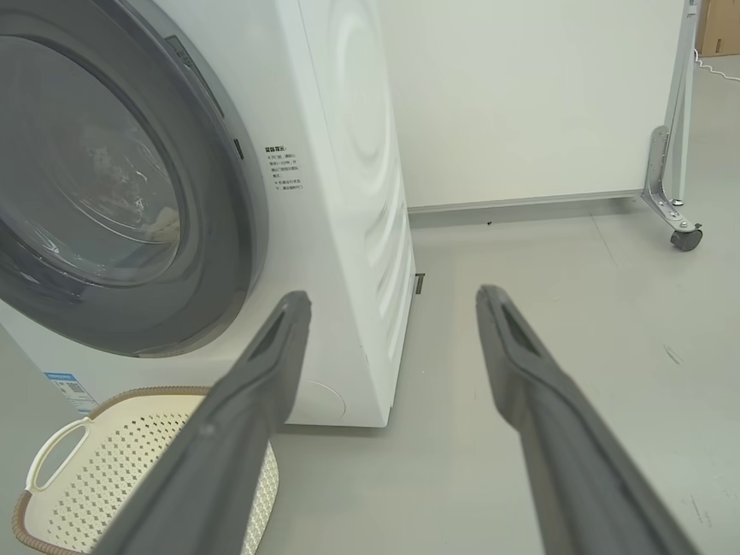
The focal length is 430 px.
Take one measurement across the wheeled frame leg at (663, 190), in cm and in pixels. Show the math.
Physical span: about 26.0 cm
Opposite edges: (650, 148), (683, 251)
Apparent span = sqrt((683 - 650)^2 + (251 - 148)^2) = 108 px
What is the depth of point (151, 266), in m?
0.543
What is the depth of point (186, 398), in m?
0.615
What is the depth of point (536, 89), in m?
0.956
